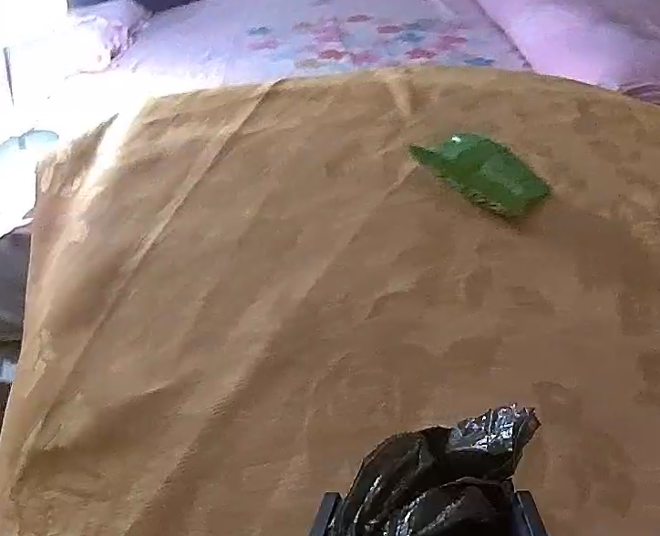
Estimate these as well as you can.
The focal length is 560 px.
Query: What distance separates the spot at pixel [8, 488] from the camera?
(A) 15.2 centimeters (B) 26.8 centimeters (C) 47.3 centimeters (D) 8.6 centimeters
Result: A
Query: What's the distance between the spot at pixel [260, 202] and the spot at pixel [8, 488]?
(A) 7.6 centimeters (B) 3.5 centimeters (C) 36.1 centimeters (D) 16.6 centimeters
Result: D
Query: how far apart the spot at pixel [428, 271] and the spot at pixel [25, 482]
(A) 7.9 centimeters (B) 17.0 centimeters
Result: B
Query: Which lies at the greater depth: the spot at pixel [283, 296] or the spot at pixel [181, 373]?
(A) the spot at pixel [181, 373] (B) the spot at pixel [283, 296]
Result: B
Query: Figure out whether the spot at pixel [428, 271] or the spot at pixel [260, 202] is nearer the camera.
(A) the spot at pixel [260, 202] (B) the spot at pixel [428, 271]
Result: B
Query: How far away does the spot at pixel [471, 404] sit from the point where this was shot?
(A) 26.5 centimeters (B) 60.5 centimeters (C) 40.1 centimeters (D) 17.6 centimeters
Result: D
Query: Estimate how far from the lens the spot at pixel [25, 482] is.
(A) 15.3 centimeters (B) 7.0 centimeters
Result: A
